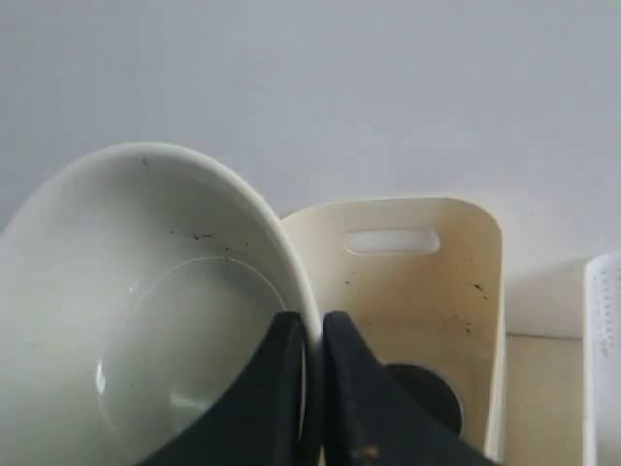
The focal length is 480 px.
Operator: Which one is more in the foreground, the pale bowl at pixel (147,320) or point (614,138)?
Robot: the pale bowl at pixel (147,320)
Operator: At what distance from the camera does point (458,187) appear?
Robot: roughly 12.8 inches
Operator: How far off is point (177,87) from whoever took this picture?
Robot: roughly 14.0 inches
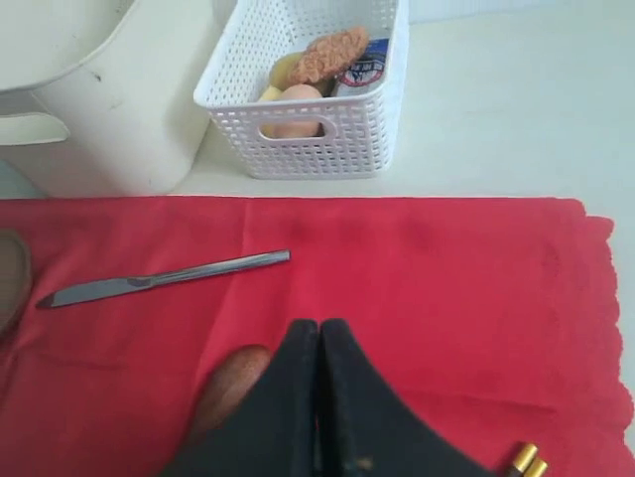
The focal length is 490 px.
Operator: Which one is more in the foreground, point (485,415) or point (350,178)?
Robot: point (485,415)
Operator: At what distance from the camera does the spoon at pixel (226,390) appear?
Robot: roughly 11.6 inches
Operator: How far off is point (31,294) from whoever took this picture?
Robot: roughly 15.6 inches
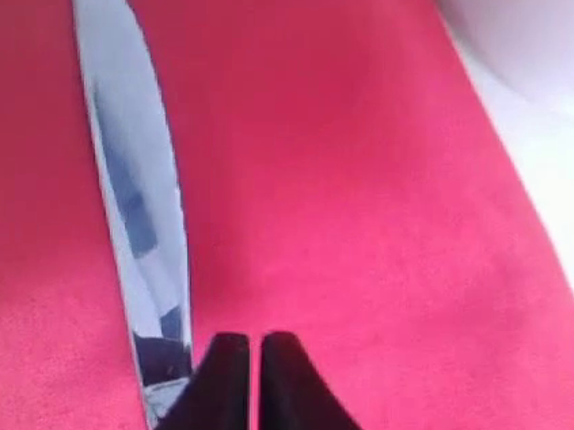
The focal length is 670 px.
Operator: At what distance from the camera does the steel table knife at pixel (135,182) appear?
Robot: roughly 5.6 inches
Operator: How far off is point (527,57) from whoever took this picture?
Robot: roughly 5.9 inches
